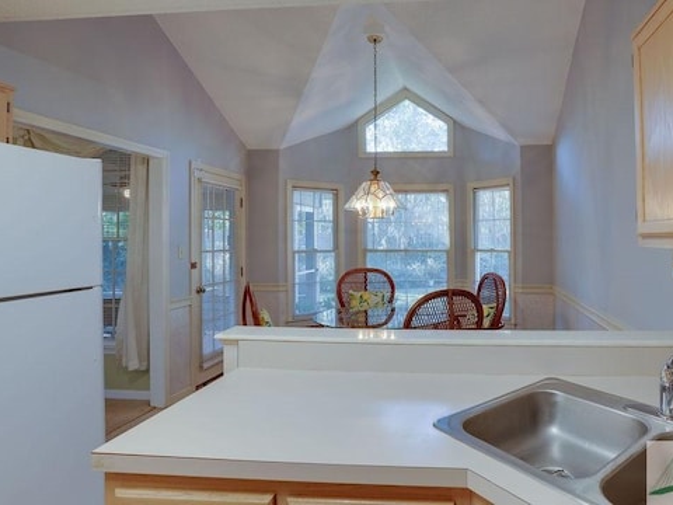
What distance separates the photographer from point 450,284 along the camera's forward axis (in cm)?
530

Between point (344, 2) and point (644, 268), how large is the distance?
5.85 ft

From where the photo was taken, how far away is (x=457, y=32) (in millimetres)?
3362

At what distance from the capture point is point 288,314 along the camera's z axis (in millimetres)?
5062

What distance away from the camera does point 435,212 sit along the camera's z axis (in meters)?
5.38

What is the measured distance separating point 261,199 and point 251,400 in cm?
394

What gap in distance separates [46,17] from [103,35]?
1044 mm

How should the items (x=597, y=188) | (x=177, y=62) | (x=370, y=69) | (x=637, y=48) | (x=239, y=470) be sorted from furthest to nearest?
(x=370, y=69)
(x=177, y=62)
(x=597, y=188)
(x=637, y=48)
(x=239, y=470)

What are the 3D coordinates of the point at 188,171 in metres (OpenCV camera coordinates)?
(-1.26, -0.69, 3.97)

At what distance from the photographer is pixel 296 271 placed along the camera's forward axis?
5227mm

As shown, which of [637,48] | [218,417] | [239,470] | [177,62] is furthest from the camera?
[177,62]

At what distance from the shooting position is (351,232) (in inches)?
216

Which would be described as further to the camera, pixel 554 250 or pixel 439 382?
pixel 554 250

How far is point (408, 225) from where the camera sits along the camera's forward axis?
544 centimetres

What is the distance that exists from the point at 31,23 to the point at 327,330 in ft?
7.73

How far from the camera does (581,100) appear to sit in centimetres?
309

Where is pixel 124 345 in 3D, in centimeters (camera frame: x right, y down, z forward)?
(-176, 77, 387)

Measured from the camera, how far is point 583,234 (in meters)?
3.15

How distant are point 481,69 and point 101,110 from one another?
278 cm

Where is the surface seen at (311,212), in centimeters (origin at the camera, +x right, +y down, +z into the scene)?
(-28, -46, 536)

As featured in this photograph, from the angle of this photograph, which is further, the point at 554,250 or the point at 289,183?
the point at 289,183

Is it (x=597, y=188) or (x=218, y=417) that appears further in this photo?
(x=597, y=188)

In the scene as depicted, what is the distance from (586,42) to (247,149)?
3.38m
